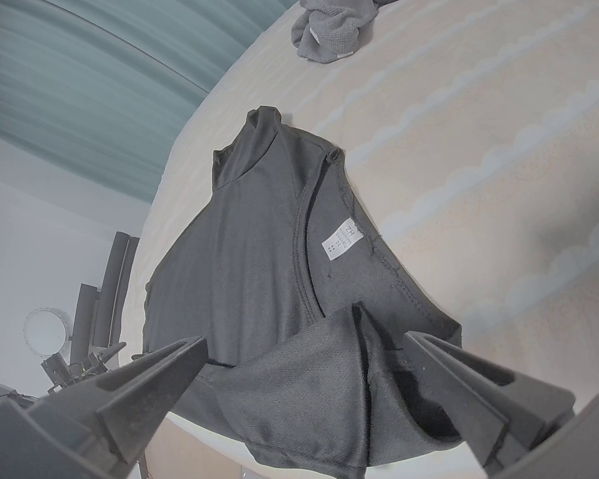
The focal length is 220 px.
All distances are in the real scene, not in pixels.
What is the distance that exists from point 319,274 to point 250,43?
147.6 cm

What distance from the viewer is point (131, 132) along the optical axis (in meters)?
1.402

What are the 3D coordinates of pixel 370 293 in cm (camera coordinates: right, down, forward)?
(4.7, 3.6, 13.9)

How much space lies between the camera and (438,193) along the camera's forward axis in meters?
0.126

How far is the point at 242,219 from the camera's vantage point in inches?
10.79

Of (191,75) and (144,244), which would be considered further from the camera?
(191,75)

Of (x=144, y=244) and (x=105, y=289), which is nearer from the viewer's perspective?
(x=144, y=244)

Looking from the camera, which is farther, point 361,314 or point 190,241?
point 190,241

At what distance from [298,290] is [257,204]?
0.131m

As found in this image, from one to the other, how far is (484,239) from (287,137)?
0.213 metres

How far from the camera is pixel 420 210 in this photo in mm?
132

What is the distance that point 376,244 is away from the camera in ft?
0.482

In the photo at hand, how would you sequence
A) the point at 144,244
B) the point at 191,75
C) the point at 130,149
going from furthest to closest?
1. the point at 130,149
2. the point at 191,75
3. the point at 144,244

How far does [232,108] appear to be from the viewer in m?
0.529

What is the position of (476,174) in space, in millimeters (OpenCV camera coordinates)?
(112, -40, 110)

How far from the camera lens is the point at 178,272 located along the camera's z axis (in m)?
0.382

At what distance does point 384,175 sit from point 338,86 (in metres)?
0.160

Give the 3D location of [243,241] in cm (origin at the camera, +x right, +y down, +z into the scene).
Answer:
(-6.7, 0.3, 25.6)

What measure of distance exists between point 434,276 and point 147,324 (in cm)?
59.4

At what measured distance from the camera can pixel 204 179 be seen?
45.5 centimetres

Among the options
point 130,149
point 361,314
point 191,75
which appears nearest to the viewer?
point 361,314

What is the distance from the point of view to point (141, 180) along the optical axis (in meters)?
1.921

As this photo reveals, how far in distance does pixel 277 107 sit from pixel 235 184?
0.489ft
